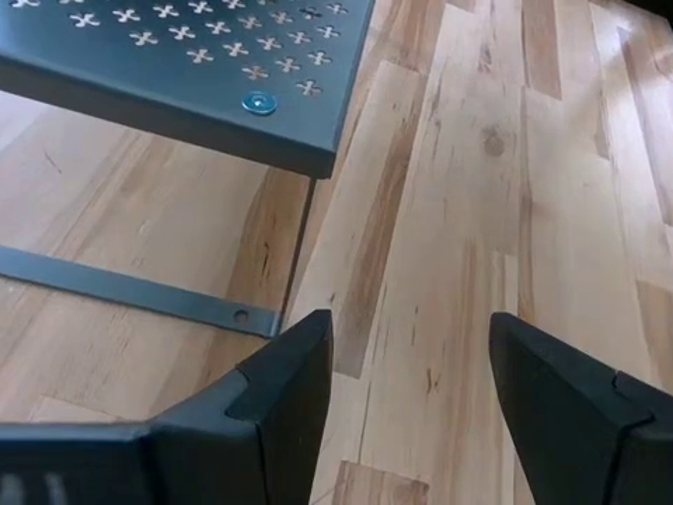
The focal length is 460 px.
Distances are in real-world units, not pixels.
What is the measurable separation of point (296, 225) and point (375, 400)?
0.375 feet

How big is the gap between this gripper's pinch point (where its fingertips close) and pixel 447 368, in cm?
15.4

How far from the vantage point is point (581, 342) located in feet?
0.902

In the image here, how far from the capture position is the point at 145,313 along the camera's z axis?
23.4cm

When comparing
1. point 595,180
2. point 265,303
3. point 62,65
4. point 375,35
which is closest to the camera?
point 62,65

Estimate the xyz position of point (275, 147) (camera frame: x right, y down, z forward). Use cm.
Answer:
(-1.6, -2.9, 12.7)

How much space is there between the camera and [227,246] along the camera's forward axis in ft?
0.868

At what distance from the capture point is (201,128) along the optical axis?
126mm

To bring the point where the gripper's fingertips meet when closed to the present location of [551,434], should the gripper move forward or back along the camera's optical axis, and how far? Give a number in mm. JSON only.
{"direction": "back", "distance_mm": 33}

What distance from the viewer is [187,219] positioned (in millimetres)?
269

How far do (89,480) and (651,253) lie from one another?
400 mm

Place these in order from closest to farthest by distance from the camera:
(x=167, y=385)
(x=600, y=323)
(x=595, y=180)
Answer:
(x=167, y=385) < (x=600, y=323) < (x=595, y=180)

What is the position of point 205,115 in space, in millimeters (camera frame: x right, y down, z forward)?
(-34, -36, 124)

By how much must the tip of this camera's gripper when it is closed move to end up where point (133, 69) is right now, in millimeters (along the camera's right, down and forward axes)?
(-74, -69, 18)

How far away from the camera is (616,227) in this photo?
34.0cm

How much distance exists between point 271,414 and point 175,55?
0.112 meters

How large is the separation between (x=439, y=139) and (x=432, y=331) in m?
0.166

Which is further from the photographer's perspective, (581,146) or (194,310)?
(581,146)

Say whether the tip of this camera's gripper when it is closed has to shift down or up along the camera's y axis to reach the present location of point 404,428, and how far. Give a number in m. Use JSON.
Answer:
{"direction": "down", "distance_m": 0.069}

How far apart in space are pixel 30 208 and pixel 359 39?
201 mm

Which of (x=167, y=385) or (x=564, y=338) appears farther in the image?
(x=564, y=338)

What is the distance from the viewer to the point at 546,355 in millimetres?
79

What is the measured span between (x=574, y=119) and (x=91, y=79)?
416 millimetres

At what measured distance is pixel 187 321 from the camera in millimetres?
236

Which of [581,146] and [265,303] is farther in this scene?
[581,146]

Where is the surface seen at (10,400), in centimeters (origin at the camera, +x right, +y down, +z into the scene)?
(-13.7, 6.3, 20.3)

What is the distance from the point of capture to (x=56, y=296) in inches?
9.09
